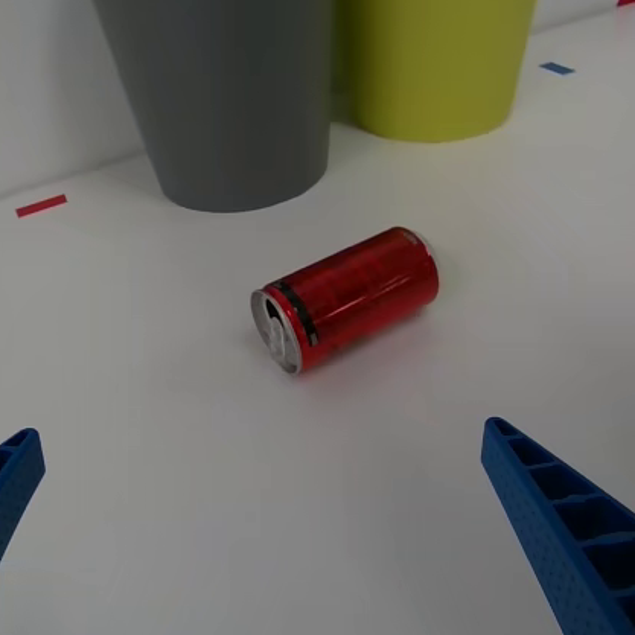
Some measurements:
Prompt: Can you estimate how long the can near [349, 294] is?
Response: 108 mm

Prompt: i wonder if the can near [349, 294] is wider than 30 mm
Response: Yes

